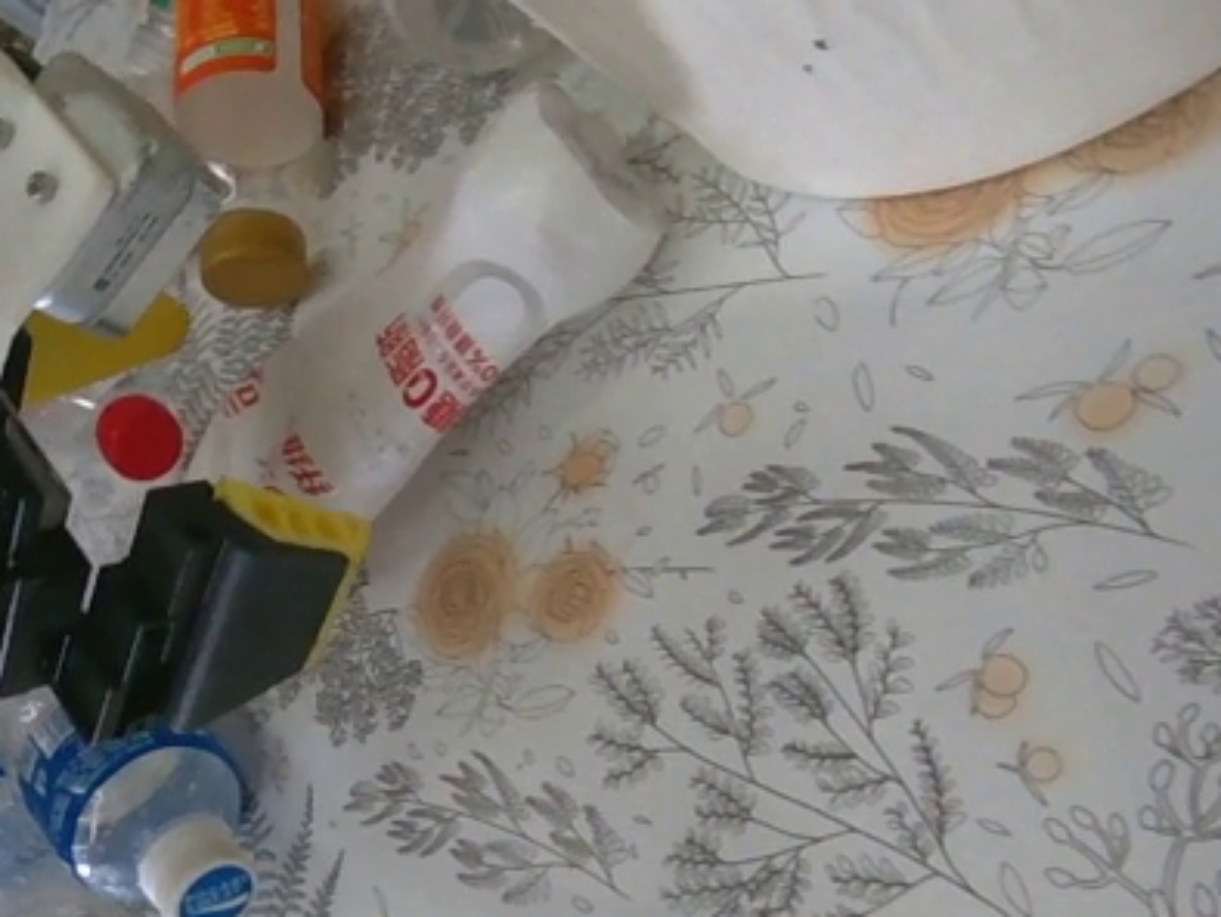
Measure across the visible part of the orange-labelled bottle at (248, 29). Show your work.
Real size ≈ 5.9 cm
Endpoints: (170, 31), (322, 29)
Apparent size = sqrt((322 - 170)^2 + (31 - 29)^2) = 152 px
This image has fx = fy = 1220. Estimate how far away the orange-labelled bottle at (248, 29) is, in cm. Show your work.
Distance = focal length * real size / apparent size = 1220 * 5.9 / 152 = 47.4 cm
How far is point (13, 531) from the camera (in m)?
0.26
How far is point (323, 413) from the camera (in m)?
0.37
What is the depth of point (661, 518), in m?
0.32
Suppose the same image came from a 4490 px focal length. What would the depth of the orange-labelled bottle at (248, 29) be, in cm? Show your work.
Distance = focal length * real size / apparent size = 4490 * 5.9 / 152 = 174.3 cm
